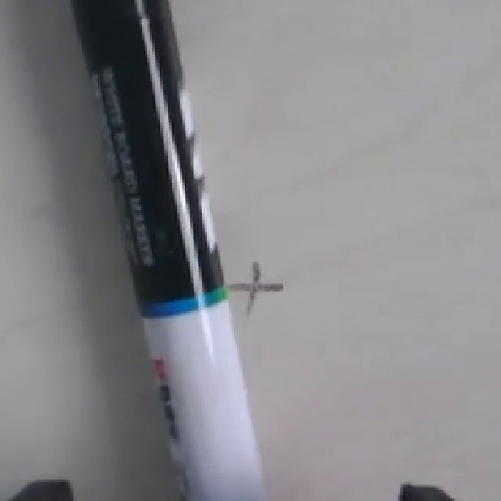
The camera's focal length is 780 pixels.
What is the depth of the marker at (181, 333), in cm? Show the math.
Actual span ≈ 1.5 cm
Edge pixels: (147, 341), (233, 322)
Span in the image = √((233 − 147)² + (341 − 322)²) = 88 px
Distance = focal length × actual span ÷ span in the image = 780 × 1.5 ÷ 88 = 13.3 cm
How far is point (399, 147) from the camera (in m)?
0.131
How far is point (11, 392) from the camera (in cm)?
14.5
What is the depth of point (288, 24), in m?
0.128
